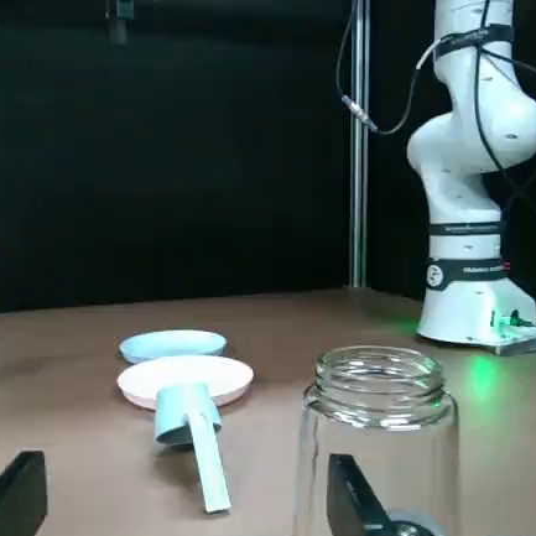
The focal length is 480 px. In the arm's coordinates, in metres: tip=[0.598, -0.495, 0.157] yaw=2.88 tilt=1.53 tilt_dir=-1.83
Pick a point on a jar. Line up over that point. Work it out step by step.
Jar: at (381, 458)
Spot straight below the gripper: below the picture
Error right in the picture: about 0.075 m
Error up in the picture: about 0.039 m
Picture right, in the arm's axes = (cos(yaw), sin(yaw)) = (cos(2.88), sin(2.88)) = (-0.966, 0.259)
Picture up, in the arm's axes = (-sin(yaw), cos(yaw)) = (-0.259, -0.966)
Move = error right * picture right + error up * picture up = 0.075 * (-0.966, 0.259) + 0.039 * (-0.259, -0.966) = (-0.083, -0.018) m
Target = tip + move = (0.598, -0.495) + (-0.083, -0.018) = (0.515, -0.513) m
Distance to move = sqrt((-0.083)^2 + (-0.018)^2) = 0.085 m
Lined up already (within 0.02 m)? 0.085 >= 0.02, so no
